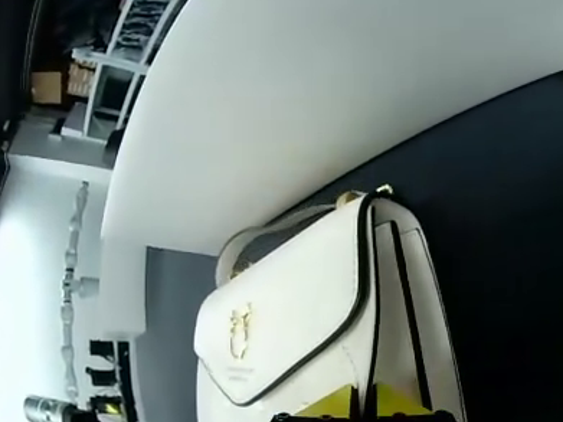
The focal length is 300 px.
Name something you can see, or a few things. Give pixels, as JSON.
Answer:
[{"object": "bag", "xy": [295, 329]}]

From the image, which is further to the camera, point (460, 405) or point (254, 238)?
point (254, 238)

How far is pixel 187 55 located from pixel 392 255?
0.134 meters

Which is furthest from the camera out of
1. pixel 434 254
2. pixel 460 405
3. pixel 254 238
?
pixel 254 238

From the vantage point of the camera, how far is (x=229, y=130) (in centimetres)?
17.1

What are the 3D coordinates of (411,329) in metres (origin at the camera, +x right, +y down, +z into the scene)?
(0.055, 0.051, 0.116)

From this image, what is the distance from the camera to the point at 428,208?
0.148m

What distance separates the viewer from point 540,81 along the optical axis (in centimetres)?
10.7

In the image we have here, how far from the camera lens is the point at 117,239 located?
27.4 cm

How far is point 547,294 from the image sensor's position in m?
0.086

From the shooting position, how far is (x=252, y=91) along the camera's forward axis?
5.72 inches

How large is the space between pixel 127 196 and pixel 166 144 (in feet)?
0.236

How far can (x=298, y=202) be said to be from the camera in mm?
240

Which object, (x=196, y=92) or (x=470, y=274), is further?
(x=196, y=92)

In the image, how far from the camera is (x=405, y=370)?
106mm

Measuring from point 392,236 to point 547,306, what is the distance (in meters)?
0.081

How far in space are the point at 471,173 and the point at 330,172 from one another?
9.6 centimetres

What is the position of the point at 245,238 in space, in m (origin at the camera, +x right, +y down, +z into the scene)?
(-0.032, 0.023, 0.271)
